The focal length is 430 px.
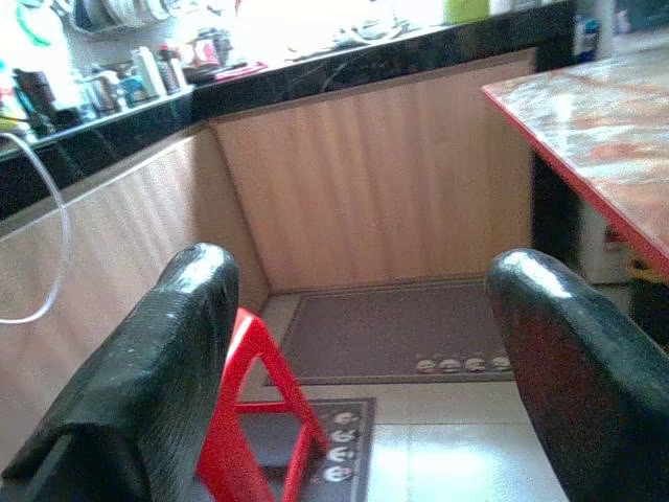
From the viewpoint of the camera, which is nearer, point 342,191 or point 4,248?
point 4,248

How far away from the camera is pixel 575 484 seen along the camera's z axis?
7.3 cm

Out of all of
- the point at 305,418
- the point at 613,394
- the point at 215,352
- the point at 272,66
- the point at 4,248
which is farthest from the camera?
the point at 272,66

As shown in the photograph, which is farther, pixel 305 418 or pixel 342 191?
pixel 342 191

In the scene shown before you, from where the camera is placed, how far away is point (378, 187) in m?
1.20

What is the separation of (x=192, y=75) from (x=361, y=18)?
507 mm

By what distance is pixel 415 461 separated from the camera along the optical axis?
2.919 feet

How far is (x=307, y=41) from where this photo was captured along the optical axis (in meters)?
1.26

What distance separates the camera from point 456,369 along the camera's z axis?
1081 mm

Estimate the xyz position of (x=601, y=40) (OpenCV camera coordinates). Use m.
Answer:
(0.553, -0.439, 0.895)

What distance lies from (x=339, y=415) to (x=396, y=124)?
2.432ft

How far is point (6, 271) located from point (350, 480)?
2.392 feet

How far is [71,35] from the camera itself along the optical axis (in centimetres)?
112.0

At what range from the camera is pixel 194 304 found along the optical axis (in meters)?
0.07

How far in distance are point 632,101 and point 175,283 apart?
2.046ft

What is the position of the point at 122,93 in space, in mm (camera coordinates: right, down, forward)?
(-561, -403, 1101)

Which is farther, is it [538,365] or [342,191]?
[342,191]

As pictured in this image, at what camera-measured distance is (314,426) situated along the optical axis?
914mm

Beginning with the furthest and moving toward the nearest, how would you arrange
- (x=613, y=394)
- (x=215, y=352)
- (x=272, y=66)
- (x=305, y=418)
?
(x=272, y=66) → (x=305, y=418) → (x=215, y=352) → (x=613, y=394)

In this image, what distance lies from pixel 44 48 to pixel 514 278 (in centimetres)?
131.4

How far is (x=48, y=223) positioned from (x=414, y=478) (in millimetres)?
829

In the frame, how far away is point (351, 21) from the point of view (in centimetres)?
122.0

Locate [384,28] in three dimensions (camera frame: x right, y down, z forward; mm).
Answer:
(128, -624, 1208)
